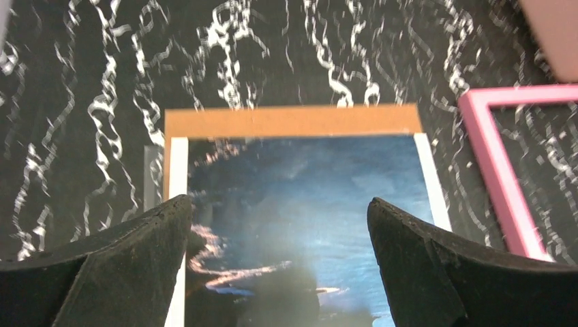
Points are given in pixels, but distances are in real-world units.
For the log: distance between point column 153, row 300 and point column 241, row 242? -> 19.1cm.
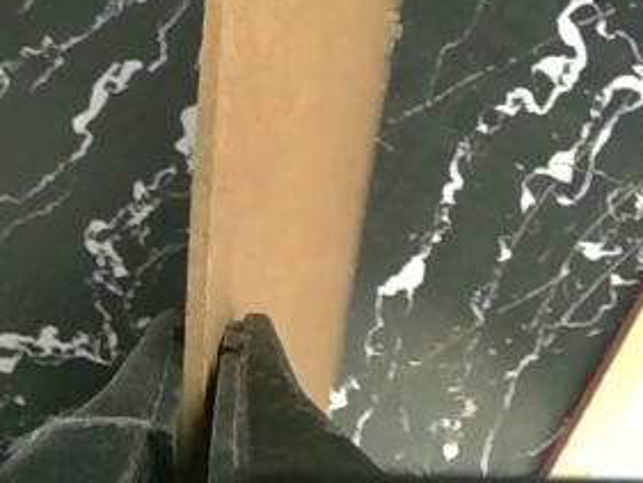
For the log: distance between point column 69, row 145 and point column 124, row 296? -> 8.4cm.
